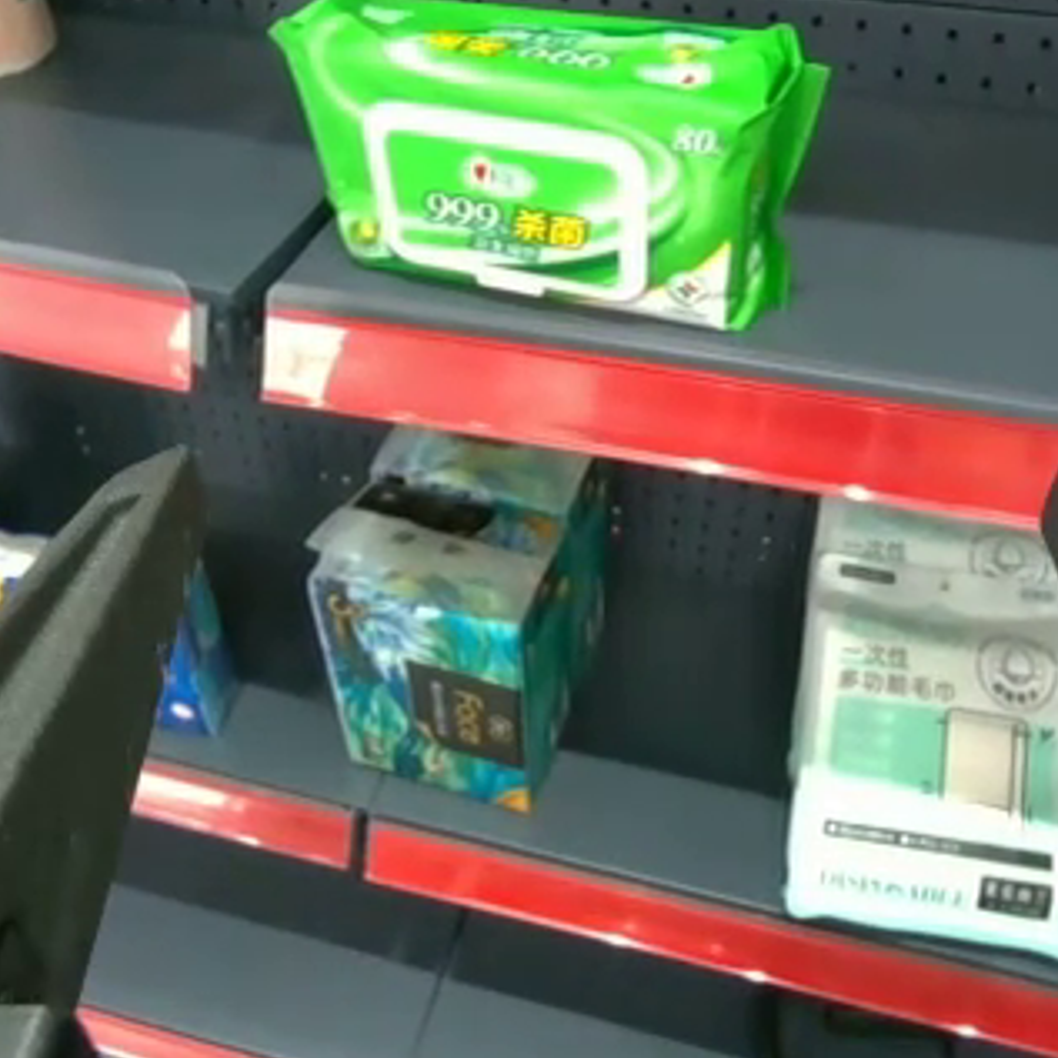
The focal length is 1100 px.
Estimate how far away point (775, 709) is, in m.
0.770
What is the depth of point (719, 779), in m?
0.742
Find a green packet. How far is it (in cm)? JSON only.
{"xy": [562, 151], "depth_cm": 38.8}
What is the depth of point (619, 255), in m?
0.412
